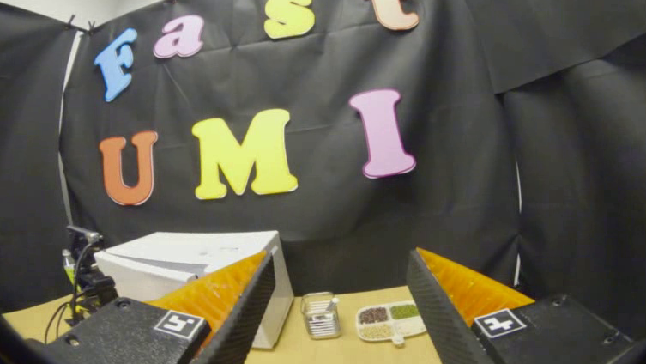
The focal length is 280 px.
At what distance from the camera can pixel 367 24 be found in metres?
0.84

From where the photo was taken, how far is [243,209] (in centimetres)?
89.3

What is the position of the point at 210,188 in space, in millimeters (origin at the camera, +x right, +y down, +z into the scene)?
(-384, 33, 896)

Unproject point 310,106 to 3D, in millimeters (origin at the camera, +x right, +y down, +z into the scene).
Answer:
(-41, -282, 880)

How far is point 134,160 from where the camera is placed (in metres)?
0.89

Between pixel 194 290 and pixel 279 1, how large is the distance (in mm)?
1140

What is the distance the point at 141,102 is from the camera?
0.89 meters

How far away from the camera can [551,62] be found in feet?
1.64

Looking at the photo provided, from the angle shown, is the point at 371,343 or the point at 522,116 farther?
the point at 522,116

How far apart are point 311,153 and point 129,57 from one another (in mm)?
953

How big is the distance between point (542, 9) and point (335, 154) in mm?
836

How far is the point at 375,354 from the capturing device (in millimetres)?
452

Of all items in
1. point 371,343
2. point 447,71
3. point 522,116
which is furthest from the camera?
point 447,71

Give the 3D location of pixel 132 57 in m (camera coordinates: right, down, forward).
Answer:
(-0.844, -0.572, 0.878)

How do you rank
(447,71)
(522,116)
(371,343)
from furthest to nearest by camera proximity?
(447,71)
(522,116)
(371,343)

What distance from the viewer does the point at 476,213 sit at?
82.6cm

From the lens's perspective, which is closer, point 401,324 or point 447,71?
point 401,324

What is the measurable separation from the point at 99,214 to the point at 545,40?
5.683 feet

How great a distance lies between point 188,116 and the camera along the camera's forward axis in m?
0.89

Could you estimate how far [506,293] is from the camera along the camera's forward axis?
0.300 ft

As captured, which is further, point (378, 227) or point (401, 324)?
point (378, 227)

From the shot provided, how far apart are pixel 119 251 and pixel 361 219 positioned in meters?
0.70

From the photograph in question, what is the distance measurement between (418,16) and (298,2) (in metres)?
0.47
